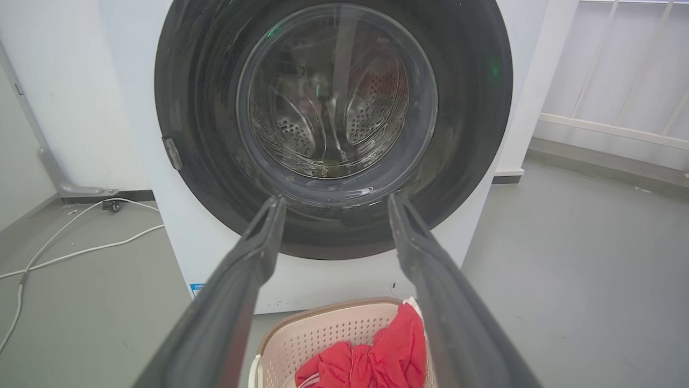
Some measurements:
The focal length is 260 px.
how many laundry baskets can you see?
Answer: there's one laundry basket.
Depth comparison between the spot at pixel (x=430, y=33) and the spot at pixel (x=380, y=161): which is farther? Tell me briefly.
Answer: The spot at pixel (x=380, y=161).
Is the spot at pixel (x=566, y=279) less than 0.46 m out from the lens? (yes/no)
Answer: No
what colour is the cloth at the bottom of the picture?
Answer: the cloth is red.
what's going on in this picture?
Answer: two dark gripper fingers point at the front of a white washing machine, with a basket holding some fabric on the grey floor below.
What's the z-distance of the door at (x=204, y=134) from the camera? Tell me briefly.
Answer: Approximately 0.377 m.
How far is the spot at pixel (x=155, y=21) from me, looking through this camera? Tell me briefly.
Answer: 0.322 m or so.
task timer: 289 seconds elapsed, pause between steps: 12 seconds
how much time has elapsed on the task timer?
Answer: 289 seconds have elapsed.
